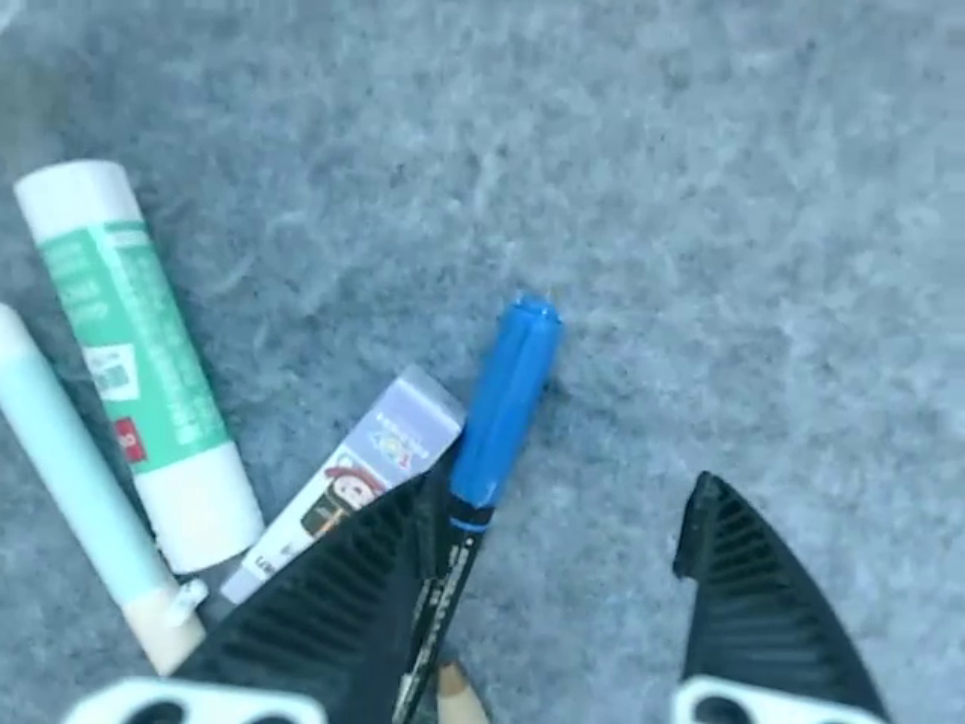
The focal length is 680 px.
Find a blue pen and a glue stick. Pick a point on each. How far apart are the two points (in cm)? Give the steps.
Blue pen: pixel (517, 368), depth ≈ 12.8 cm
Glue stick: pixel (79, 204), depth ≈ 12.8 cm
Gap in the image plane ≈ 8.8 cm
Depth gap = 12.8 - 12.8 = 0.0 cm
Total distance = sqrt(gap in the image plane^2 + depth gap^2) = sqrt(8.8^2 + 0.0^2) = 8.8 cm
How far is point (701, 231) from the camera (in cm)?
12.9
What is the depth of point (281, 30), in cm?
13.5
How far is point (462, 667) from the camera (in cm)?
14.9
